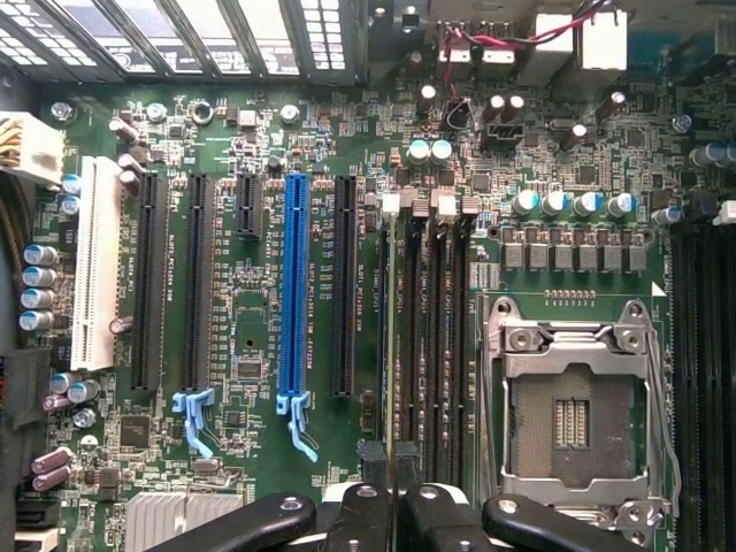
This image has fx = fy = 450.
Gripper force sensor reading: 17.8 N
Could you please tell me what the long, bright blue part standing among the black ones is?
An expansion card slot
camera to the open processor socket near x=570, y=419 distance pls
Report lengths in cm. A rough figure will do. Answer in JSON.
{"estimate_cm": 19}
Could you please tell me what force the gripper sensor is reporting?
The gripper force sensor is reporting 17.8 N.
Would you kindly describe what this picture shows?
A black gripper is positioned over a green computer motherboard with expansion slots, memory slots and an empty processor socket.
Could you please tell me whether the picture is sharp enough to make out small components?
Yes, mostly sharp
